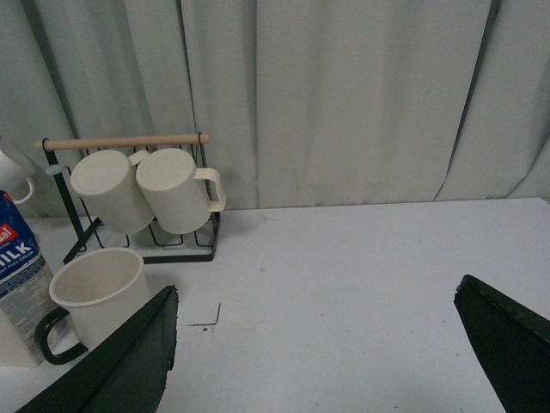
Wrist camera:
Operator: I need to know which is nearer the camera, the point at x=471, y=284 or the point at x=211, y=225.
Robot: The point at x=471, y=284.
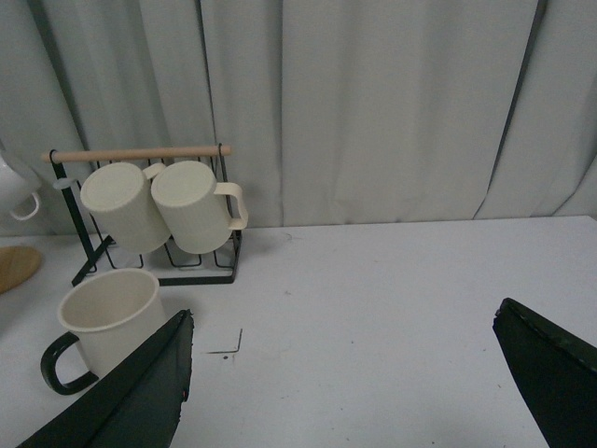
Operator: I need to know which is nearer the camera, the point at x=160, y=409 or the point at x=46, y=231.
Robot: The point at x=160, y=409.
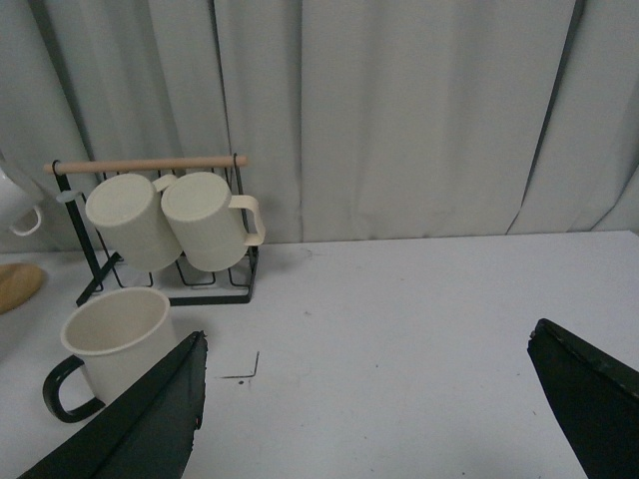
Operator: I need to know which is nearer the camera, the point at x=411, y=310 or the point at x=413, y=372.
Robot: The point at x=413, y=372.
